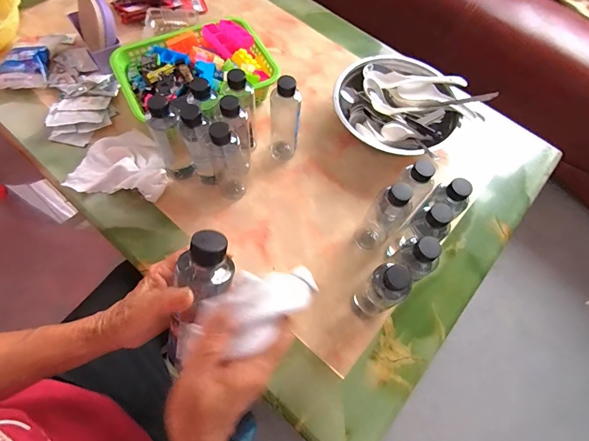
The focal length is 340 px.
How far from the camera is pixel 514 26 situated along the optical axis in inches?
41.01

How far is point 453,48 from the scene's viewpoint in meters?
1.155

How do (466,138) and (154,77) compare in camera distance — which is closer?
(154,77)

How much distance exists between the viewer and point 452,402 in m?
1.000

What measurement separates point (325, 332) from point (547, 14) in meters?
1.192

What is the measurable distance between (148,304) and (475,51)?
1.271 meters

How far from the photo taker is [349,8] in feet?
4.237

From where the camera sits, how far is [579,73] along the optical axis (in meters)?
1.029

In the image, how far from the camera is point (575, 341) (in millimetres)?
1011

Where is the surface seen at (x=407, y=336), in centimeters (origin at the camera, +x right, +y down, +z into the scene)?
(18.5, 19.1, 55.7)

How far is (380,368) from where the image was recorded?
1.763ft

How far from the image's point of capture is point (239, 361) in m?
0.248

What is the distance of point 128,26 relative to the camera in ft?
2.722

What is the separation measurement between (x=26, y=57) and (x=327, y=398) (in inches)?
35.54

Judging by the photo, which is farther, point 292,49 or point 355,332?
point 292,49

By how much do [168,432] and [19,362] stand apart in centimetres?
17.0

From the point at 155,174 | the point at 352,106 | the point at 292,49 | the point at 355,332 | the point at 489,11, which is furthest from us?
the point at 489,11

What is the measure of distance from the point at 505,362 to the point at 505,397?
0.340 ft

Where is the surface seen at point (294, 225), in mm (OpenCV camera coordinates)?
(1, 10, 634)

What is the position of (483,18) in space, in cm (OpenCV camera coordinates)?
(59.9, -64.1, 107.8)

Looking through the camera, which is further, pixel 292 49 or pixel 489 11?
pixel 489 11

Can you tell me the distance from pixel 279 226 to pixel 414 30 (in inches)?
39.05

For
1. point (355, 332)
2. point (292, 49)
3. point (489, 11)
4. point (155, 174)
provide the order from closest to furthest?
point (355, 332) → point (155, 174) → point (292, 49) → point (489, 11)
